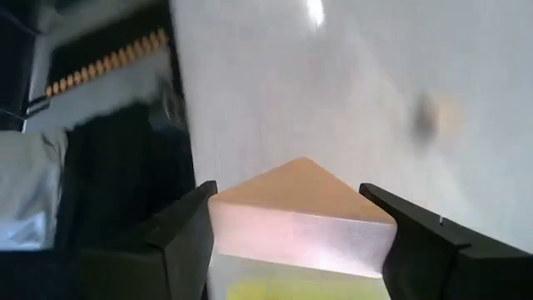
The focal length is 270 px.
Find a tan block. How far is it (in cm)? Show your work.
Pixel: (293, 219)
Edges: (210, 198), (395, 226)
Span in the image = √((395 - 210)² + (226 - 198)²) = 187 px
Actual span ≈ 5.7 cm
Depth = focal length · actual span / span in the image = 270 · 5.7 / 187 = 8.2 cm
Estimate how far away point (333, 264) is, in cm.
8.6
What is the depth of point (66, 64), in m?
0.545
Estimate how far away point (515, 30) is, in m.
0.293
